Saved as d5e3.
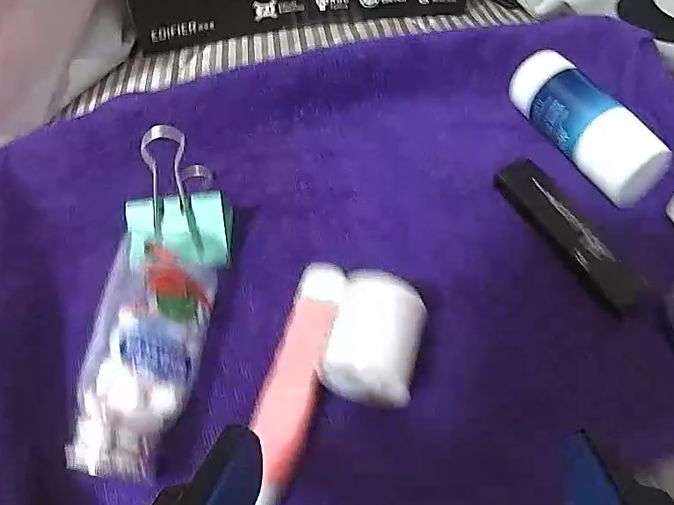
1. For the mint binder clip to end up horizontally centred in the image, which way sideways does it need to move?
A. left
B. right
B
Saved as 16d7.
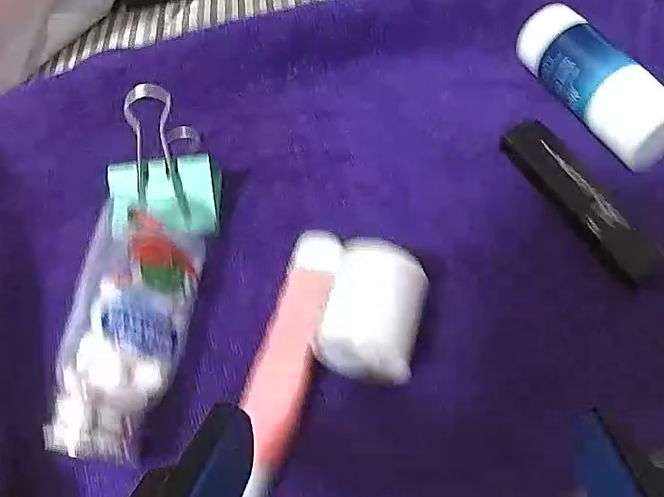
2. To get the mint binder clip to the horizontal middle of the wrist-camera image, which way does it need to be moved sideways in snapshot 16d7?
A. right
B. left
A
